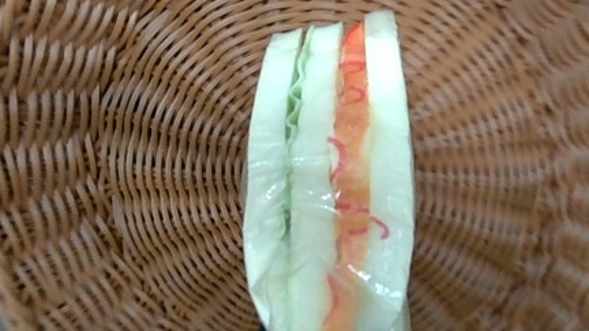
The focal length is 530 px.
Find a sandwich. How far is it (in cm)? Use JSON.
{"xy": [331, 234], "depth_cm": 13.9}
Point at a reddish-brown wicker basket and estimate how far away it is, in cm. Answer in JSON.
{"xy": [105, 166], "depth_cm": 25.6}
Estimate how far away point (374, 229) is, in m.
0.141
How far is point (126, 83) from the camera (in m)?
0.249
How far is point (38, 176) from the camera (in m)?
0.233
